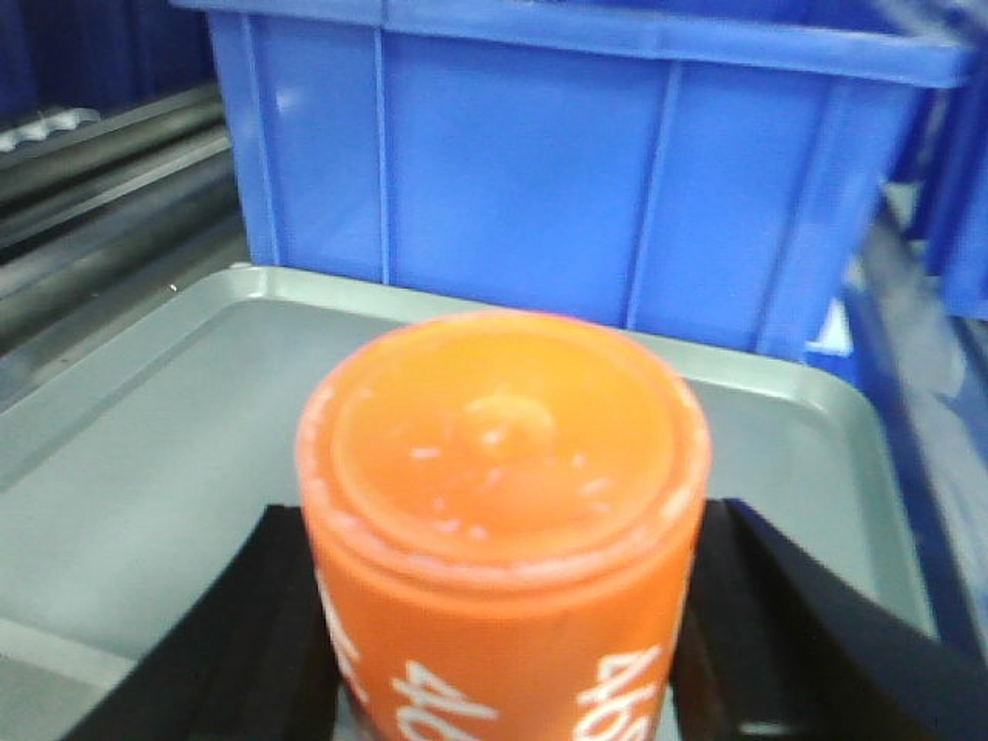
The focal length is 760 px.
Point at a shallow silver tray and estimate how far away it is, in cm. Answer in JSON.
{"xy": [170, 402], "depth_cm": 35.1}
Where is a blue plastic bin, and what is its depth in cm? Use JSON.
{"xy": [587, 170], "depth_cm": 37.8}
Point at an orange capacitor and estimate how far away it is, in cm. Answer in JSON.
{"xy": [502, 510], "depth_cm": 7.4}
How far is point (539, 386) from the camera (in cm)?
8.8
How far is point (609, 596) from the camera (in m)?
0.07
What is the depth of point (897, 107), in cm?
32.5
